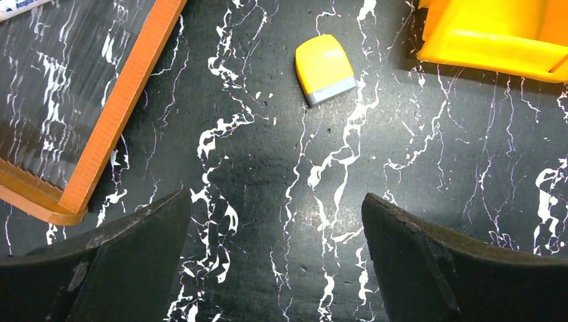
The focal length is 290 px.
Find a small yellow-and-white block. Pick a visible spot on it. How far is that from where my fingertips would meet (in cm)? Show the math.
Where the fingertips would meet: at (274, 198), depth ≈ 14.9 cm
Small yellow-and-white block: at (325, 69), depth ≈ 24.4 cm
Ahead = object depth - fingertip depth = 24.4 - 14.9 = 9.5 cm
Right of the fingertips ≈ 4.1 cm
Down from the fingertips ≈ -9.7 cm
Total distance = sqrt(ahead^2 + right^2 + down^2) = sqrt(9.5^2 + 4.1^2 + (-9.7)^2) = 14.2 cm
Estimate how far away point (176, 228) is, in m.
0.130
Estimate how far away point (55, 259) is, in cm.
6.4
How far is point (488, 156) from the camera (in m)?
0.268
